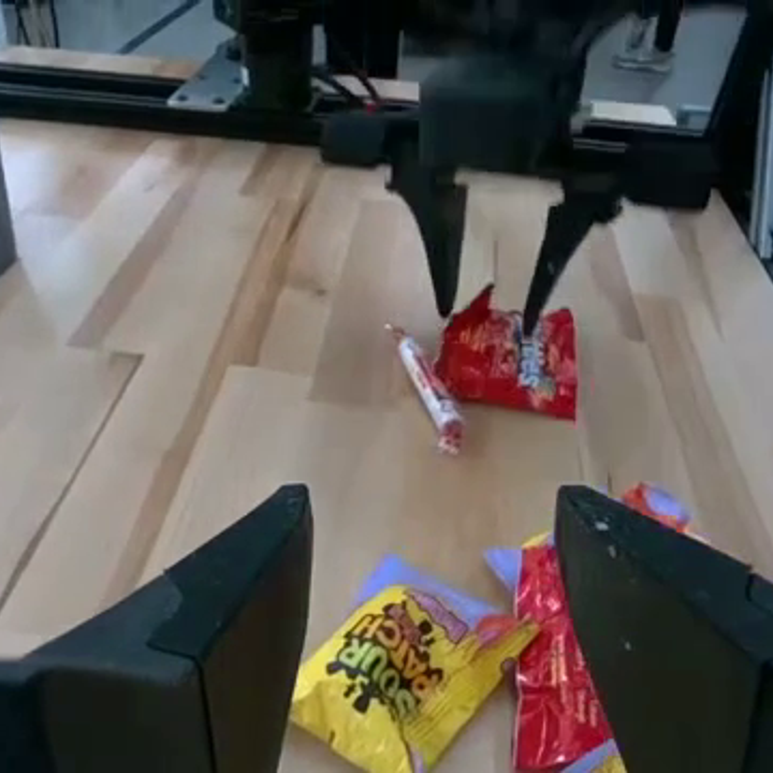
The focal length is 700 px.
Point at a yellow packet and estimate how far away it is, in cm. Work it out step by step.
Position in the image: (398, 679)
Opposite edges: (348, 621), (469, 718)
Span in the image = sqrt((469 - 348)^2 + (718 - 621)^2) = 155 px
Actual span: about 4.8 cm
Depth = focal length * actual span / span in the image = 700 * 4.8 / 155 = 21.7 cm
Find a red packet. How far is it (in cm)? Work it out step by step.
Position in the image: (503, 368)
Opposite edges: (443, 337), (577, 361)
Span in the image = sqrt((577 - 443)^2 + (361 - 337)^2) = 136 px
Actual span: about 6.9 cm
Depth = focal length * actual span / span in the image = 700 * 6.9 / 136 = 35.5 cm
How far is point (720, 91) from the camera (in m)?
0.512
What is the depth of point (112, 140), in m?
0.547
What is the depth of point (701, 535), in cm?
28.7
